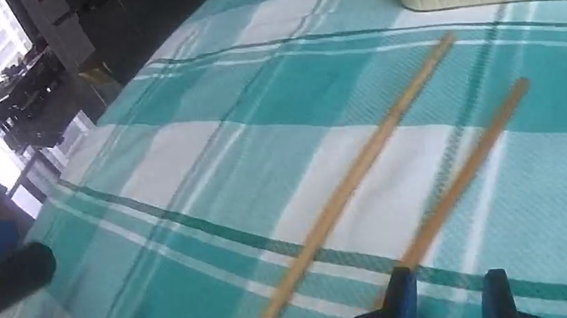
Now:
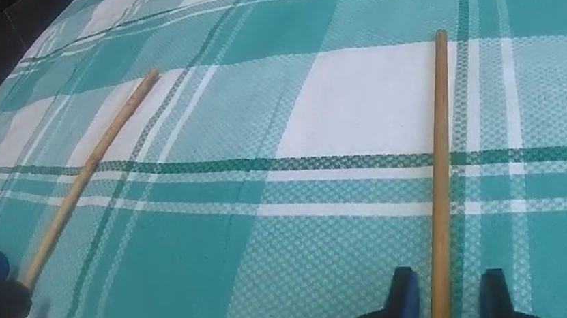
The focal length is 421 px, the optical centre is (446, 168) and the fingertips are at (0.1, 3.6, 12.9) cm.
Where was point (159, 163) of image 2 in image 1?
[464, 273]
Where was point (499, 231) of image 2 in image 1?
out of view
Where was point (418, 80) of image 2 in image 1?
out of view
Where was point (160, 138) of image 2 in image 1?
[454, 233]
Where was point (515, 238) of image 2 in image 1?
out of view
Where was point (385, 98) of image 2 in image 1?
out of view
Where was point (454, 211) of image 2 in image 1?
out of view
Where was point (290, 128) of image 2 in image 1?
out of view
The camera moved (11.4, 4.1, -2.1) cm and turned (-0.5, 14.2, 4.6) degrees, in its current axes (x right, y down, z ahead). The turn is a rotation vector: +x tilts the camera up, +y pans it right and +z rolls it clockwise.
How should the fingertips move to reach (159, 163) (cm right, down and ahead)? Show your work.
In image 1: (464, 273)
Lens distortion: too large to triangulate
Depth ≈ 17.3 cm
Right of the camera ≈ -14.2 cm
Down from the camera ≈ -0.3 cm
From the fingertips = (right, down, depth) − fingertips = (-14.2, -0.3, 17.3) − (0.1, 3.6, 12.9) = (-14.3, -3.9, 4.4) cm
Would the fingertips close on that exact spot? no
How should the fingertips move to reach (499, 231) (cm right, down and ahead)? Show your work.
In image 1: out of view, so can't triangulate
Depth ≈ 13.9 cm
Right of the camera = (x − centre x) × depth ÷ focal length = (499 − 446) × 13.9 ÷ 421 = 1.7 cm
Down from the camera = (y − centre y) × depth ÷ focal length = (231 − 168) × 13.9 ÷ 421 = 2.1 cm
From the fingertips = (right, down, depth) − fingertips = (1.7, 2.1, 13.9) − (0.1, 3.6, 12.9) = (1.6, -1.5, 1.0) cm
Would the fingertips close on that exact spot? maybe
